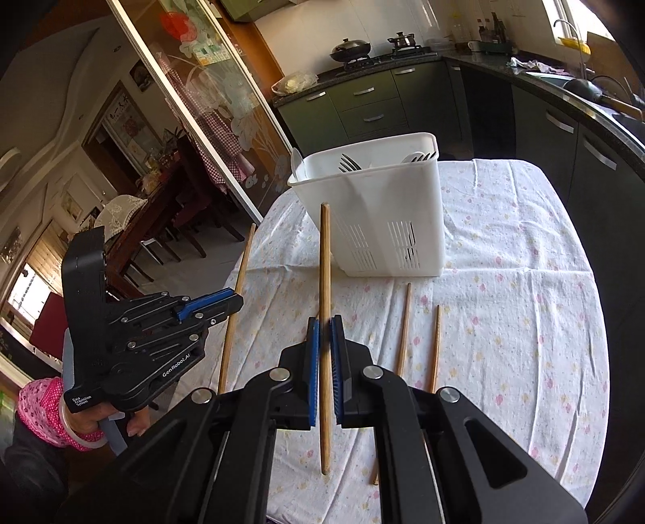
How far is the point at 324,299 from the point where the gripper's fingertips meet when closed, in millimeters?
19

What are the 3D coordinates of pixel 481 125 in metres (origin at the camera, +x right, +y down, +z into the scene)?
(0.903, -0.783, 1.005)

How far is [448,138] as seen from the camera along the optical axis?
154.3 cm

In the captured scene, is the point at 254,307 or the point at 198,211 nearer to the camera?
the point at 254,307

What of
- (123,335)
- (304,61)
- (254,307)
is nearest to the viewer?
(123,335)

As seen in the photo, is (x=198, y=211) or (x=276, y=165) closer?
(x=276, y=165)

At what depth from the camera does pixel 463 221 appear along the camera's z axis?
310 millimetres

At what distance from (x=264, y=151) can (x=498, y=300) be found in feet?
5.052

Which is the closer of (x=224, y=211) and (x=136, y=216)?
(x=136, y=216)

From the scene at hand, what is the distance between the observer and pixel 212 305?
0.656ft

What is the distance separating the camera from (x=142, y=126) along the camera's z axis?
2231 mm

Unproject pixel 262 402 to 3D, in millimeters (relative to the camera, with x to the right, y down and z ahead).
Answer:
(-17, 39, 63)

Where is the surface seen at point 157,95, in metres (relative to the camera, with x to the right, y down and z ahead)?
(-1.854, -1.944, 1.857)

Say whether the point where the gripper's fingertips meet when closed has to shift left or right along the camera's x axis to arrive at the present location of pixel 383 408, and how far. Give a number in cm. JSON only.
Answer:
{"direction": "right", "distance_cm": 1.7}

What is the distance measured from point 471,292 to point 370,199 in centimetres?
15.7

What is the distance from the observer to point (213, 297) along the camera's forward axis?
20.9cm

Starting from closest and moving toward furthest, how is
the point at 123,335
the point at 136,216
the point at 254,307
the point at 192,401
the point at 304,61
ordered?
the point at 192,401 → the point at 123,335 → the point at 254,307 → the point at 136,216 → the point at 304,61

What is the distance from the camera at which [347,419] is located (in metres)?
0.063

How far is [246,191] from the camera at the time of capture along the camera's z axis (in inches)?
48.21

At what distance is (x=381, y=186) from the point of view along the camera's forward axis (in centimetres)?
19.9

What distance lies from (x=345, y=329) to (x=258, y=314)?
0.462ft

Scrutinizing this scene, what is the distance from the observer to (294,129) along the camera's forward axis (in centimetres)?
169.6

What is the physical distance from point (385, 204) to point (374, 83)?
164.5 cm

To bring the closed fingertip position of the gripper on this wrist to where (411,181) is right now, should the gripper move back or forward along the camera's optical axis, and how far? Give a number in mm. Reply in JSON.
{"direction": "forward", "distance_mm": 56}

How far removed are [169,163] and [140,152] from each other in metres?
1.556

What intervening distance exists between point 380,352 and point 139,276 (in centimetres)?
347.1

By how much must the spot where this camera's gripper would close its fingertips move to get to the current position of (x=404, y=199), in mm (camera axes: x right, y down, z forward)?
(72, -94, 73)
